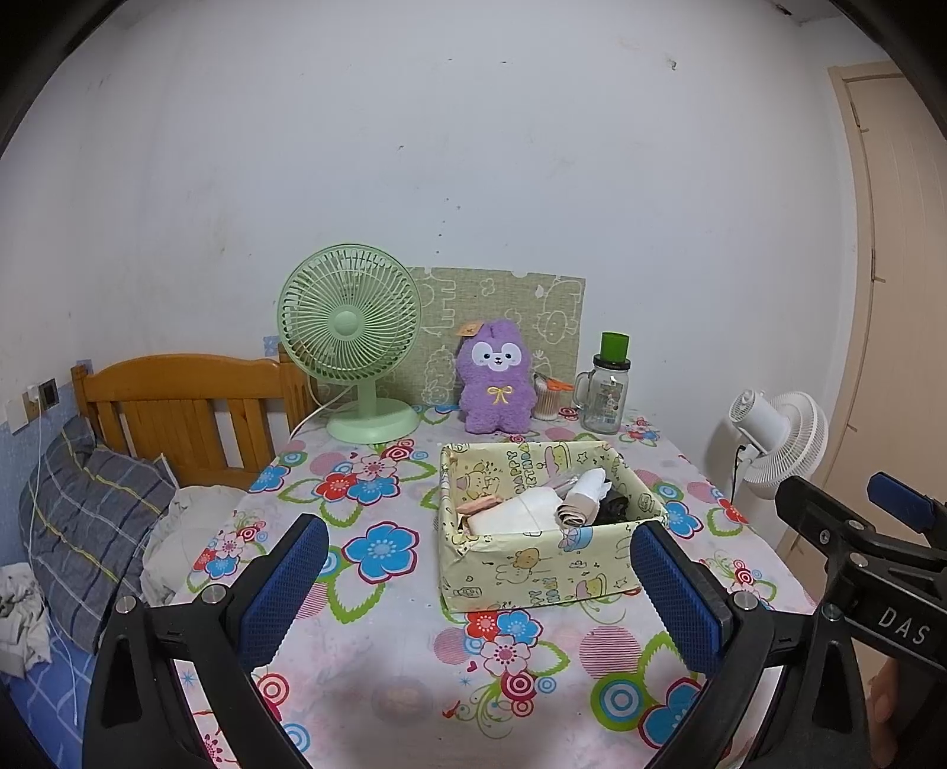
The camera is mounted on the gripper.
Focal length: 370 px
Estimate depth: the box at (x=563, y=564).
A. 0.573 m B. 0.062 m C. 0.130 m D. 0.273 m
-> D
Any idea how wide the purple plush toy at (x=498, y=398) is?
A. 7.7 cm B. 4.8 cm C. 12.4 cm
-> C
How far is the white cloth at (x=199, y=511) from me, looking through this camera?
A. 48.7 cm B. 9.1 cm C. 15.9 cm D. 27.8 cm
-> A
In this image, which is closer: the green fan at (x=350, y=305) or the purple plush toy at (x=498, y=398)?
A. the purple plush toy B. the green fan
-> B
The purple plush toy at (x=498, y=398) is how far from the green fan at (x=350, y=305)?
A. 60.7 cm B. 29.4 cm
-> B
